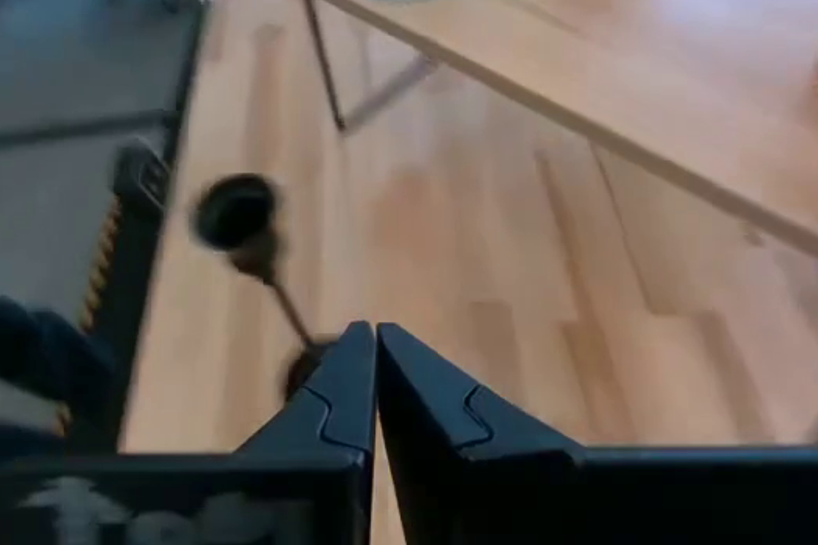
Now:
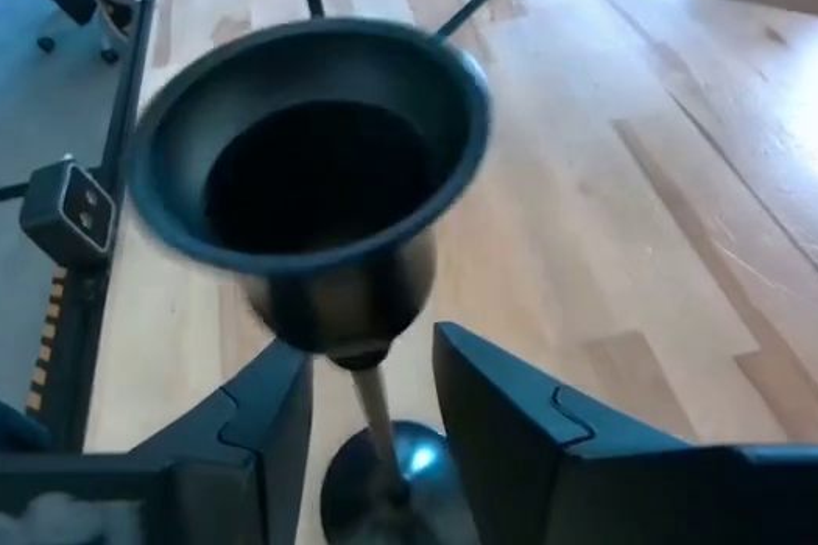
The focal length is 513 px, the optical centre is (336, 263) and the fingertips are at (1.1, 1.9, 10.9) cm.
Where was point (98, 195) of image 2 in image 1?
[162, 169]
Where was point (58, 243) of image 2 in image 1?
[134, 203]
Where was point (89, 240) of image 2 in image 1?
[155, 201]
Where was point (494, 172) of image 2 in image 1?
[442, 175]
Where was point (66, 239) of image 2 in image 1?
[140, 200]
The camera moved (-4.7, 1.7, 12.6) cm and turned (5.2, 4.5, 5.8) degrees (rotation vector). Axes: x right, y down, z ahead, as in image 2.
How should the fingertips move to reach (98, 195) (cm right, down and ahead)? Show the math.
Same point in image 1: (162, 169)
Lens distortion: small
With the camera's turn undone = (162, 169) rotated by (-5.2, -4.5, -5.8) degrees = (111, 235)
Disparity in y = 235 − 195 = 40 px
Pixels from centre = 235 − 263 = -28 px
Depth = (focal length × move down − pixels from centre × move ahead) ÷ disparity = (513 × 1.7 − (-28) × 12.6) ÷ 40 = (872.1 − (-352.8)) ÷ 40 = 1224.9 ÷ 40 = 30.6 cm
Right of the camera = (x − centre x) × depth ÷ focal length = (98 − 336) × 30.6 ÷ 513 = -14.2 cm
Down from the camera = (y − centre y) × depth ÷ focal length = (195 − 263) × 30.6 ÷ 513 = -4.1 cm
From the fingertips = (right, down, depth) − fingertips = (-14.2, -4.1, 30.6) − (1.1, 1.9, 10.9) = (-15.3, -6.0, 19.7) cm
Is that point where the fingertips would close? no
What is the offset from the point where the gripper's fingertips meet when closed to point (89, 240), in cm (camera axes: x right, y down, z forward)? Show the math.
Same point in image 1: (155, 201)
Lens distortion: small
With the camera's turn undone = (155, 201) rotated by (-5.2, -4.5, -5.8) degrees = (106, 268)
Disparity in y = 268 − 240 = 28 px
Pixels from centre = 268 − 263 = 5 px
Depth = (focal length × move down − pixels from centre × move ahead) ÷ disparity = (513 × 1.7 − 5 × 12.6) ÷ 28 = (872.1 − 63) ÷ 28 = 809.1 ÷ 28 = 28.9 cm
Right of the camera = (x − centre x) × depth ÷ focal length = (89 − 336) × 28.9 ÷ 513 = -13.9 cm
Down from the camera = (y − centre y) × depth ÷ focal length = (240 − 263) × 28.9 ÷ 513 = -1.3 cm
From the fingertips = (right, down, depth) − fingertips = (-13.9, -1.3, 28.9) − (1.1, 1.9, 10.9) = (-15.0, -3.2, 18.0) cm
Is that point where the fingertips would close? no
